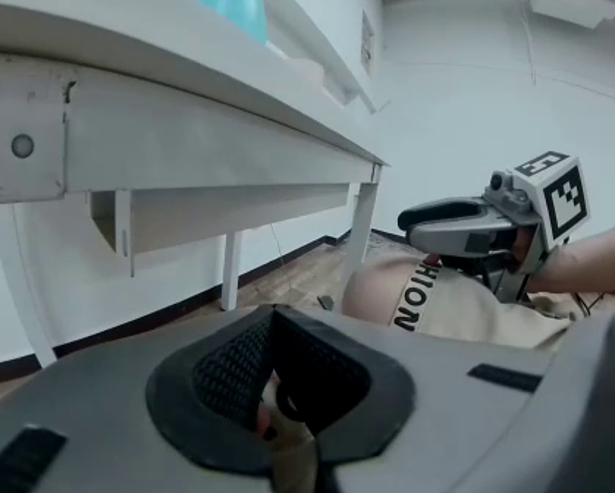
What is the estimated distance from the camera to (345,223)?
2.52 metres

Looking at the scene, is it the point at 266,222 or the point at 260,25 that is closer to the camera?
the point at 260,25

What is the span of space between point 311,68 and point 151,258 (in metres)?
0.79

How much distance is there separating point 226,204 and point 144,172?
0.12 meters

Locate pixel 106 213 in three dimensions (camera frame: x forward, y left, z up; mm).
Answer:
(194, 233, 28)

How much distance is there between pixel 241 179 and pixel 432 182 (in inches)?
106.77

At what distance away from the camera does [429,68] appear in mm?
1941

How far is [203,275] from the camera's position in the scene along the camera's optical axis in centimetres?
95.6

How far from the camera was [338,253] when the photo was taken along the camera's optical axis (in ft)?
6.99

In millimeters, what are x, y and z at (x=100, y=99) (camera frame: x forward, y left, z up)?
(49, 77, 53)

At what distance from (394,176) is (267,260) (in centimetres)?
189.4

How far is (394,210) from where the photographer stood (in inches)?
102.47

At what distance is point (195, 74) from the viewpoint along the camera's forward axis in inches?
2.45

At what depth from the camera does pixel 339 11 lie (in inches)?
38.49

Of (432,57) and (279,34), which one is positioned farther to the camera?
(432,57)

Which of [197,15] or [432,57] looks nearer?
[197,15]

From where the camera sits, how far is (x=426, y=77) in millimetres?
1994

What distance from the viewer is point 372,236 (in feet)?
8.95

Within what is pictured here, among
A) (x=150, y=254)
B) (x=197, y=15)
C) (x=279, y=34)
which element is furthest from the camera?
(x=279, y=34)

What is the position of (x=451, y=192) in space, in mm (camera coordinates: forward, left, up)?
(2265, -1619, 528)

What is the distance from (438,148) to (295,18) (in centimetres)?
210.0

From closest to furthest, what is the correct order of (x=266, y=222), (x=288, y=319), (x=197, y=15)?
1. (x=197, y=15)
2. (x=288, y=319)
3. (x=266, y=222)

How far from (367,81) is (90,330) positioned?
8.635 feet
